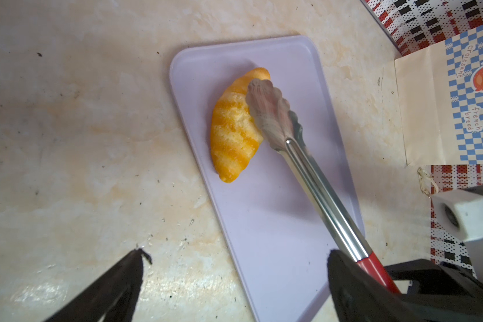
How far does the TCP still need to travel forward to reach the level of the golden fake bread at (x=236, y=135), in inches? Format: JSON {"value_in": 5.1}
